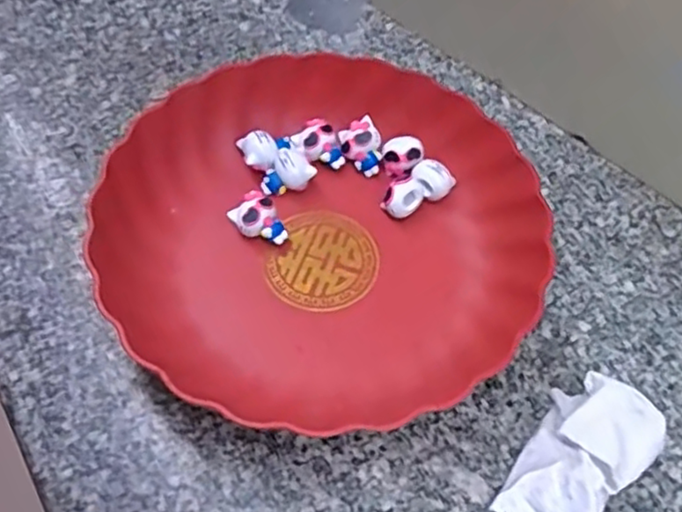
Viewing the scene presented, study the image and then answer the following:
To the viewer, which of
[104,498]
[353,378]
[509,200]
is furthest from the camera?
[509,200]

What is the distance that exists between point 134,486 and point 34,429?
0.06m

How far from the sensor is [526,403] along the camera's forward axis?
13.88 inches

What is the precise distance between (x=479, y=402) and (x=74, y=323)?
229mm

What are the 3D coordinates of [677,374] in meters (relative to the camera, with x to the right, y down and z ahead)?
(0.189, 0.067, 0.368)

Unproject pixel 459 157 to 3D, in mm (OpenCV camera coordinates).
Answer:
(75, -62, 417)

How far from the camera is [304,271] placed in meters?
0.39

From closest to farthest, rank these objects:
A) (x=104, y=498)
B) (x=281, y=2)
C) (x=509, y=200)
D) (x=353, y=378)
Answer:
(x=104, y=498), (x=353, y=378), (x=509, y=200), (x=281, y=2)

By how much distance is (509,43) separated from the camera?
0.50 meters

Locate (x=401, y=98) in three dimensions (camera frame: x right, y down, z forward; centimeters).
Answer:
(3.9, -10.0, 42.4)

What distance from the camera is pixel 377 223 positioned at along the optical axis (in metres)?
0.41

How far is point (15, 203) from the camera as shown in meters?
0.41

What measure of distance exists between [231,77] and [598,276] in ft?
0.84

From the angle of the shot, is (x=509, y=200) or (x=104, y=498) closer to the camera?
(x=104, y=498)

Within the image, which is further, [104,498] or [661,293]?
[661,293]

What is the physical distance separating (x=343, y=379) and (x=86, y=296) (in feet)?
0.52

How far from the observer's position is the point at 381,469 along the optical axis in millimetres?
328

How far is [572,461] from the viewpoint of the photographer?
31.2 cm

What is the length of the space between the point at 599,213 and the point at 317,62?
206mm

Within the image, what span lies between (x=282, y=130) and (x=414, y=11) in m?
0.16

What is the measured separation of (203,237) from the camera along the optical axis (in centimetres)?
39.6

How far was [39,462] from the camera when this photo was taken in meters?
0.32

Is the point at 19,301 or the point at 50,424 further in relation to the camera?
the point at 19,301
